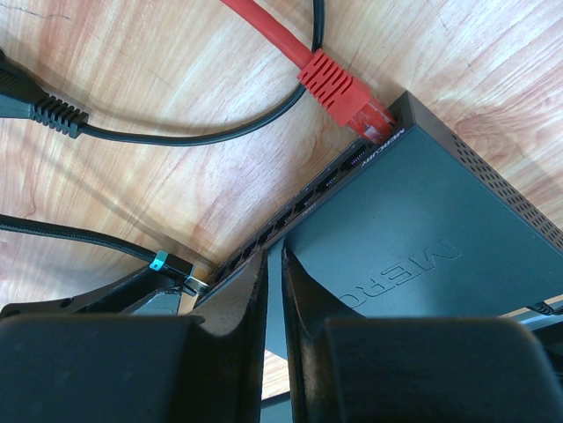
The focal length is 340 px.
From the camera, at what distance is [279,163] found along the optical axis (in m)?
0.147

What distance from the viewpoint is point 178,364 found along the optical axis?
33 millimetres

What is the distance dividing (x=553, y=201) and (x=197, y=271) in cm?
17.6

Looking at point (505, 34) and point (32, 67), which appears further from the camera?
point (32, 67)

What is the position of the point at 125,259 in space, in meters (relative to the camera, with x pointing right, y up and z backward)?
(-0.098, -0.032, -0.218)

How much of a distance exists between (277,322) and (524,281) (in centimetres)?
11.5

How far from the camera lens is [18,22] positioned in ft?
0.413

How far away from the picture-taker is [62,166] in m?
0.172

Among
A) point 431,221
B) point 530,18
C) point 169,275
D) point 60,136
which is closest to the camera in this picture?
point 530,18

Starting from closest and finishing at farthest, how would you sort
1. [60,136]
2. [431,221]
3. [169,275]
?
[431,221]
[60,136]
[169,275]

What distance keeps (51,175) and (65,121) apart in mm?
58

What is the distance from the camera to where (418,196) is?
116 millimetres

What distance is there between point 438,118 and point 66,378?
5.03 inches

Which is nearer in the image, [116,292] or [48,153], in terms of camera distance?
[48,153]

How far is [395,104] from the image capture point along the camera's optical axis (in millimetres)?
118

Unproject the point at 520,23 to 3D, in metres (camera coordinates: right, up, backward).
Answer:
(0.071, 0.054, -0.098)

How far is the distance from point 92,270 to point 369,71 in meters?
0.218

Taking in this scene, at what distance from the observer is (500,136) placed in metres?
0.121

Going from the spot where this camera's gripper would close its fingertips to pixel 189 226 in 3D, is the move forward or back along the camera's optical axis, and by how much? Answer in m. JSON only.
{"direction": "forward", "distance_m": 0.035}

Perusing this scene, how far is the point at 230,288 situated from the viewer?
9.7 centimetres

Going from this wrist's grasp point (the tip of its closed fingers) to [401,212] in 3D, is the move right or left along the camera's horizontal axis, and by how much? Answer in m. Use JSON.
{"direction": "right", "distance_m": 0.045}

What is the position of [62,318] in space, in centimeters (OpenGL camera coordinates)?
(-2.2, -1.1, -3.4)

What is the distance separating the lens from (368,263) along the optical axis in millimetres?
143

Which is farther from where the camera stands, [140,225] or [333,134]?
[140,225]

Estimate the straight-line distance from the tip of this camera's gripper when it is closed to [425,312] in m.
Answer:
0.075

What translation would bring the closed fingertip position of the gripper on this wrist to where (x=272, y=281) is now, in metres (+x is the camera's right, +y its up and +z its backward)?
(-0.001, -0.014, -0.013)
